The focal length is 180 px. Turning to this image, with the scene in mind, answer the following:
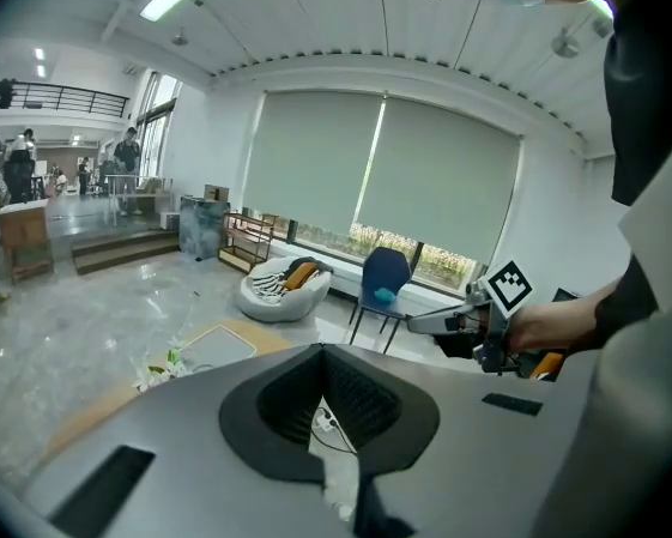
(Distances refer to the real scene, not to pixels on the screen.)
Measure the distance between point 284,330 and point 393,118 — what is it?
2586 millimetres

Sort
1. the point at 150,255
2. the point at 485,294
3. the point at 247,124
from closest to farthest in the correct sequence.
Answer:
1. the point at 485,294
2. the point at 150,255
3. the point at 247,124

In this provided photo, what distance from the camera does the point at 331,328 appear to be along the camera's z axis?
172.5 cm

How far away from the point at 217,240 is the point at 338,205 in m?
1.76

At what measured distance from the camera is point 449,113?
60.02 inches

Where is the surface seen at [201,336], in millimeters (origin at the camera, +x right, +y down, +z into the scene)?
(-495, 261, 557)

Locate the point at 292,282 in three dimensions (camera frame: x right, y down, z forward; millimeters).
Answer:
(-418, 131, 1728)

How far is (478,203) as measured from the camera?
1.75 metres

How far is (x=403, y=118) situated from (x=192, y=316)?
9.846 ft

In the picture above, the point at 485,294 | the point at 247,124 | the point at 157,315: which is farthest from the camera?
the point at 247,124

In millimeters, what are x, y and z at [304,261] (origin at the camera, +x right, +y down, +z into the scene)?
(-349, -80, 2012)

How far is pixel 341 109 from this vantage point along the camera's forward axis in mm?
1806

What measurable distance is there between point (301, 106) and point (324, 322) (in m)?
2.76

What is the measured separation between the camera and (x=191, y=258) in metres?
2.07

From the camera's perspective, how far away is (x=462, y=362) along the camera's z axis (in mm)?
1616

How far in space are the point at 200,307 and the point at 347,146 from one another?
7.780 feet

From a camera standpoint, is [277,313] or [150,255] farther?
[150,255]

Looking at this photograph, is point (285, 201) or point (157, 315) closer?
point (157, 315)

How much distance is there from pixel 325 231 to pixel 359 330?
1367mm

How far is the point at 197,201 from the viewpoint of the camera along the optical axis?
180.7 centimetres

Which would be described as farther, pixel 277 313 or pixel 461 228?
pixel 461 228

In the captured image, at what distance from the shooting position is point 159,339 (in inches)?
35.57

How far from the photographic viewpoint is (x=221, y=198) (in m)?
2.27
